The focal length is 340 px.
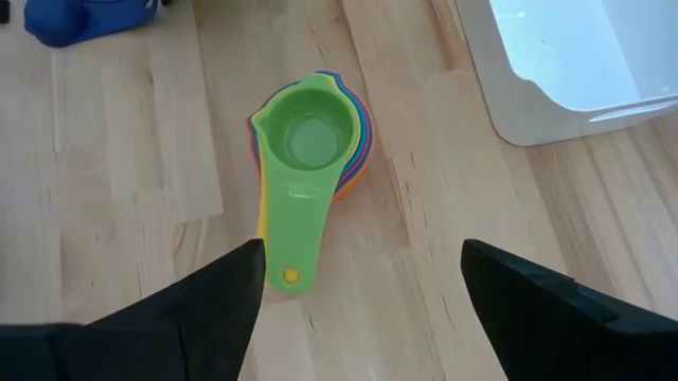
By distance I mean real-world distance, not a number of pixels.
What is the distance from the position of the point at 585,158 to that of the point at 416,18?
0.185 meters

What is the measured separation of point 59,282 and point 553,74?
436 millimetres

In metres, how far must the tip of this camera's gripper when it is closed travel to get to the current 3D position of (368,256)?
0.156

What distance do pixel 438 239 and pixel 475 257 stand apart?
17.0 centimetres

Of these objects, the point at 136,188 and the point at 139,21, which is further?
the point at 139,21

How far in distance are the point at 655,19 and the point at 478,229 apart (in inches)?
8.47

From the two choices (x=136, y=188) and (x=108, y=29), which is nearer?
(x=136, y=188)

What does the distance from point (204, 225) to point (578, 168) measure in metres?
0.301

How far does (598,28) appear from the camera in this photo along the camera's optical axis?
0.296 meters

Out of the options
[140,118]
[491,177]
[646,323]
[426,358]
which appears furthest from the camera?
[140,118]

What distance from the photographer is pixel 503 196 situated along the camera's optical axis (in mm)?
268

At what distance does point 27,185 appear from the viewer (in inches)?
11.19

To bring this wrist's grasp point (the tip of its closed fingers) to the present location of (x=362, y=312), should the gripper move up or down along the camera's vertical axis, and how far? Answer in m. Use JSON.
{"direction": "down", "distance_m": 0.070}

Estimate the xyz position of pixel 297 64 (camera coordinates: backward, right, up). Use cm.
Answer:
(-30.0, -3.4, 11.4)

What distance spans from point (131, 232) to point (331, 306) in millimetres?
169

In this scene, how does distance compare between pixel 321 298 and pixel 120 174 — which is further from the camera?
pixel 120 174

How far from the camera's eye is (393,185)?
273 mm

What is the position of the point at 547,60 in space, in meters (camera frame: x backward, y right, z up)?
(-0.291, 0.181, 0.114)

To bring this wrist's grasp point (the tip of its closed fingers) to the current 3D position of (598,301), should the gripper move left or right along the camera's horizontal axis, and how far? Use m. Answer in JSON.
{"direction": "right", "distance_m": 0.040}

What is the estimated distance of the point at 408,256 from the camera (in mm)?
261

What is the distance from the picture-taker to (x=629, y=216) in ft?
0.859

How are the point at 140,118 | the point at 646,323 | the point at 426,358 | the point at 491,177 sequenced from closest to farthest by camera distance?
the point at 646,323 < the point at 426,358 < the point at 491,177 < the point at 140,118

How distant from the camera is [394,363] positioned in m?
0.244

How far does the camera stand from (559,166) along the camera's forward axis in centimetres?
27.2

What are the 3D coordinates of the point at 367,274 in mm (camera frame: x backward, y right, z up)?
(-259, 24, -61)

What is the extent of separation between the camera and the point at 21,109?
0.985ft

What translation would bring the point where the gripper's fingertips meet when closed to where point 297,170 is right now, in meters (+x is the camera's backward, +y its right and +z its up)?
(-0.096, -0.034, 0.032)
